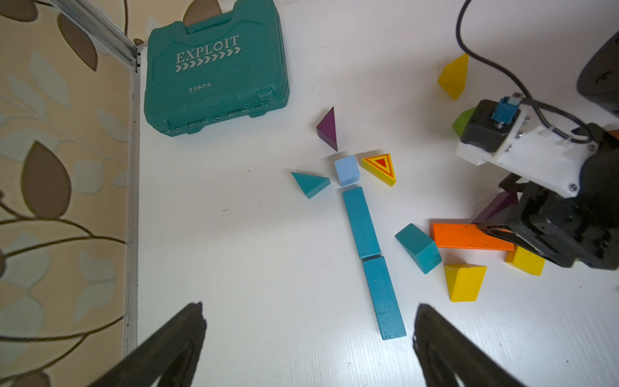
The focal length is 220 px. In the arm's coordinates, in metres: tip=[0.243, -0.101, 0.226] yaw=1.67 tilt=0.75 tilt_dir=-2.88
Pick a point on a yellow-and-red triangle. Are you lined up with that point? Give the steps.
Yellow-and-red triangle: at (381, 162)
Going straight down, the gripper lands at: (333, 275)
Offset right in the picture: about 0.072 m
Offset up in the picture: about 0.141 m
Picture right, in the arm's axes = (cos(yaw), sin(yaw)) = (cos(1.67), sin(1.67)) = (-0.099, 0.995)
Picture up, in the arm's axes = (-sin(yaw), cos(yaw)) = (-0.995, -0.099)
Move = offset right * picture right + offset up * picture up = 0.072 * (-0.099, 0.995) + 0.141 * (-0.995, -0.099) = (-0.147, 0.058) m
Target = tip + move = (0.243, -0.101) + (-0.147, 0.058) = (0.096, -0.043) m
Distance to move = sqrt((-0.147)^2 + 0.058^2) = 0.158 m
Lined up (within 0.02 m)? 0.158 >= 0.02, so no
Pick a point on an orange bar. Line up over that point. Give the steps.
Orange bar: at (452, 235)
Going straight down, the gripper lands at: (333, 275)
Offset right in the picture: about 0.153 m
Offset up in the picture: about 0.047 m
Picture right, in the arm's axes = (cos(yaw), sin(yaw)) = (cos(1.67), sin(1.67)) = (-0.099, 0.995)
Picture up, in the arm's axes = (-sin(yaw), cos(yaw)) = (-0.995, -0.099)
Move = offset right * picture right + offset up * picture up = 0.153 * (-0.099, 0.995) + 0.047 * (-0.995, -0.099) = (-0.062, 0.148) m
Target = tip + move = (0.243, -0.101) + (-0.062, 0.148) = (0.181, 0.047) m
Distance to move = sqrt((-0.062)^2 + 0.148^2) = 0.160 m
Lined up before moving (within 0.02 m)? 0.160 >= 0.02, so no
